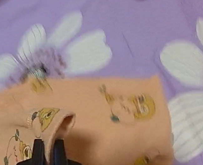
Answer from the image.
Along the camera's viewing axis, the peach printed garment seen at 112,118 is 0.20 m out.
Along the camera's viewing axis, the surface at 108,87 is 0.23 m out.
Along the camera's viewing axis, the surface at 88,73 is 0.26 m out.
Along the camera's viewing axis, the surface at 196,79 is 0.23 m out.
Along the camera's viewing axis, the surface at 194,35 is 0.27 m out.
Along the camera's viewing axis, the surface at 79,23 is 0.32 m out.
